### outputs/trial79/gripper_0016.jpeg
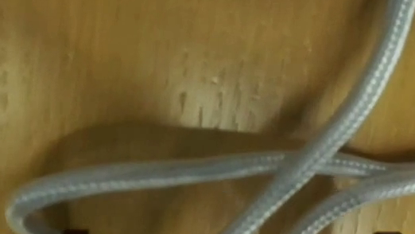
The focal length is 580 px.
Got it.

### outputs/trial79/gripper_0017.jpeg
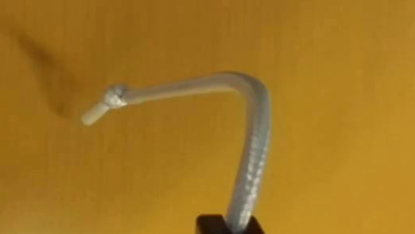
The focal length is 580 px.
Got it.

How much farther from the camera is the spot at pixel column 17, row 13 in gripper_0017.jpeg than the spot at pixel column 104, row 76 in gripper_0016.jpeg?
131 millimeters

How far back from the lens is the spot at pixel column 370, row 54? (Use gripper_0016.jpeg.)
173 millimeters

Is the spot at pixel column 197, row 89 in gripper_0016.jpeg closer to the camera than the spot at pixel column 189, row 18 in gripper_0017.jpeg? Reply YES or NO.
YES

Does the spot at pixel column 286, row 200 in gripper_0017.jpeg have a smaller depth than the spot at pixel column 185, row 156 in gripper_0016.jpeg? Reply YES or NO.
NO

